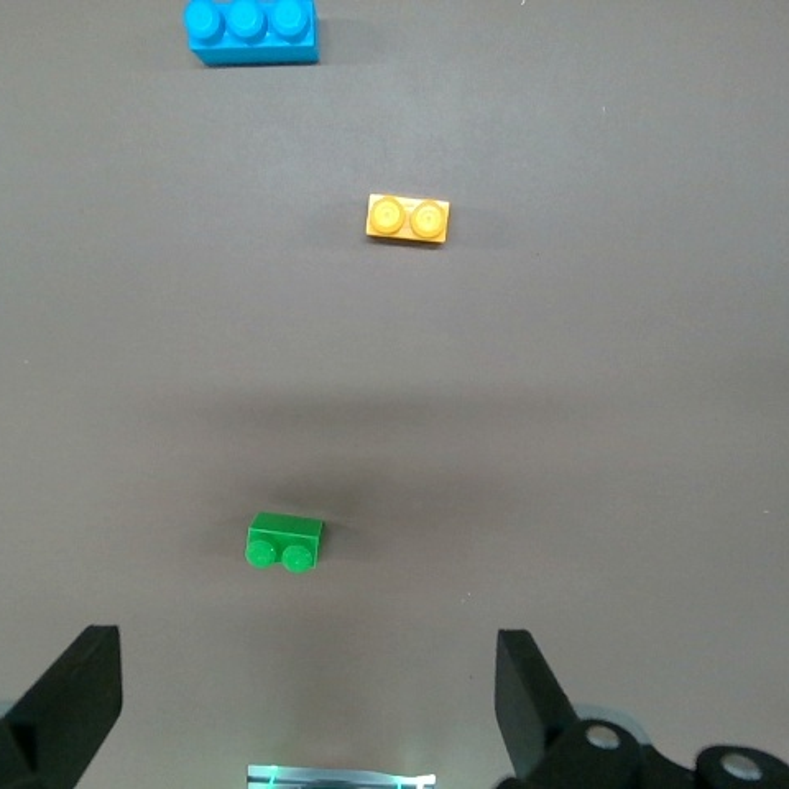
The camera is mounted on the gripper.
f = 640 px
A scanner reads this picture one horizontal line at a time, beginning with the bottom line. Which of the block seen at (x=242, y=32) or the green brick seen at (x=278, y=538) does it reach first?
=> the green brick
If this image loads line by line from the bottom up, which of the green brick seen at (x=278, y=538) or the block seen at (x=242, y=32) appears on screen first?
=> the green brick
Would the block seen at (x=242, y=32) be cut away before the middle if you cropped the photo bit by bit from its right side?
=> no
